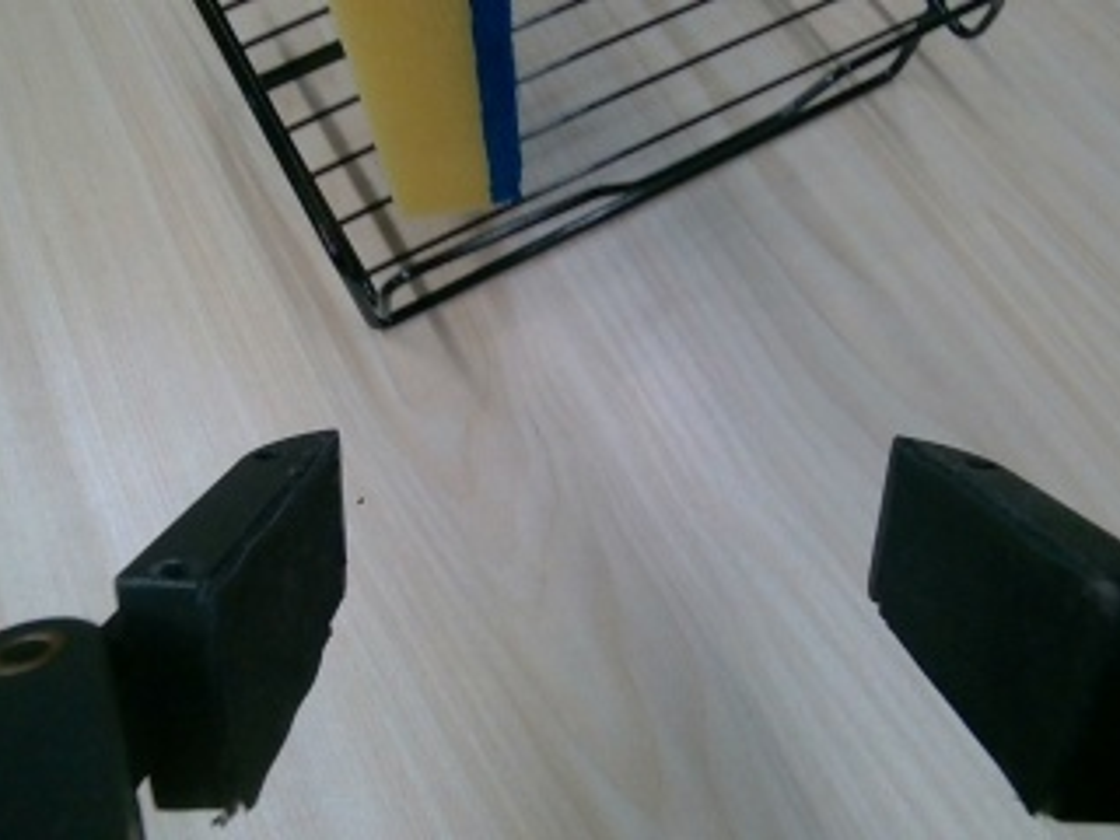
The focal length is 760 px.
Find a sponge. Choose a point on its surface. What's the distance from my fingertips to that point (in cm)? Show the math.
Where the fingertips would meet: pixel (594, 463), depth ≈ 11.2 cm
Sponge: pixel (428, 47), depth ≈ 15.0 cm
Forward = object depth - fingertip depth = 15.0 - 11.2 = 3.8 cm
Right of the fingertips ≈ -3.0 cm
Down from the fingertips ≈ -8.0 cm
Distance = sqrt(forward^2 + right^2 + down^2) = sqrt(3.8^2 + (-3.0)^2 + (-8.0)^2) = 9.4 cm
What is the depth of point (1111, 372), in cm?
22.9
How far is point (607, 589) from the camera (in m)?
0.209
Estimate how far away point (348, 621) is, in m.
0.207
